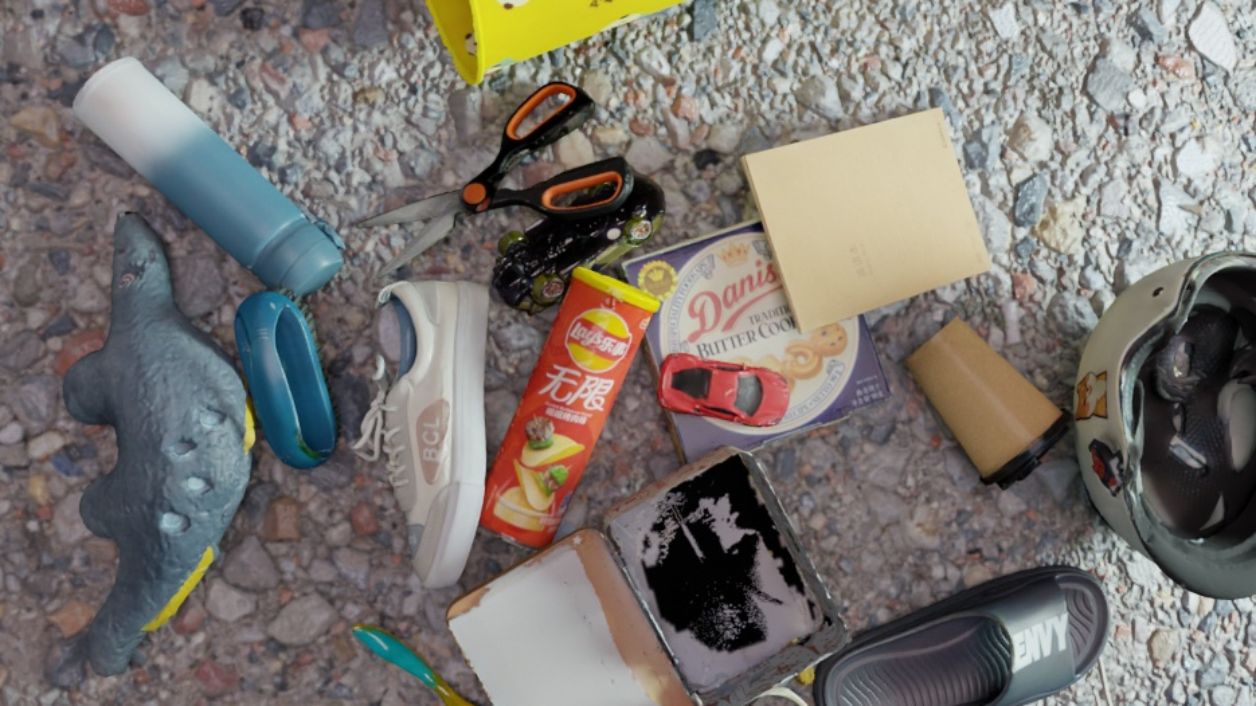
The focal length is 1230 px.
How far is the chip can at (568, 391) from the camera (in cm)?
95.9
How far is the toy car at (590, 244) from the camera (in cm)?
99.7
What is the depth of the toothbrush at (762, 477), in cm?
101.6
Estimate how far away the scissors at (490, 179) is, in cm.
100.0
